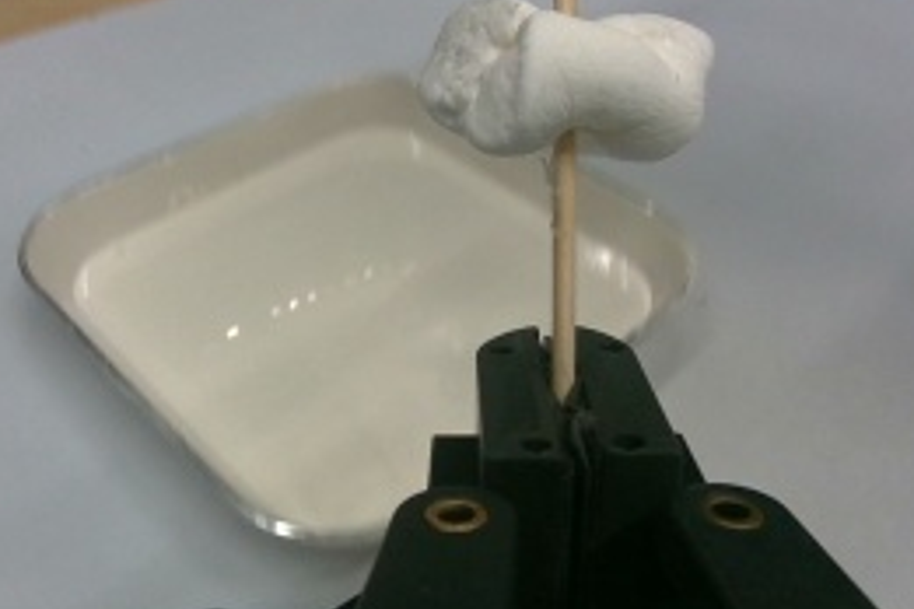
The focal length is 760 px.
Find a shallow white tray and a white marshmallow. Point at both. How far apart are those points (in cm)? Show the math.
Shallow white tray: at (148, 236), depth: about 23.8 cm
White marshmallow: at (565, 78), depth: about 10.1 cm
Difference in the image plane: about 11.5 cm
Depth difference = 23.8 - 10.1 = 13.7 cm
Straight-line distance = sqrt(difference in the image plane^2 + depth difference^2) = sqrt(11.5^2 + 13.7^2) = 17.9 cm
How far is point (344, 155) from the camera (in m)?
0.273
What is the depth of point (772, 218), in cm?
26.6
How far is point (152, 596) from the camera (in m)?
0.164
